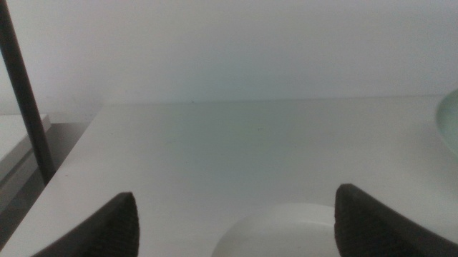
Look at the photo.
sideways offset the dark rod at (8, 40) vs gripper Left: 26.2 cm.
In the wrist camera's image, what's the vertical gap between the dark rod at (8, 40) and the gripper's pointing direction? Up: 3.3 cm.
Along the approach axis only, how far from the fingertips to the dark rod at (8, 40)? ~29.4 cm.
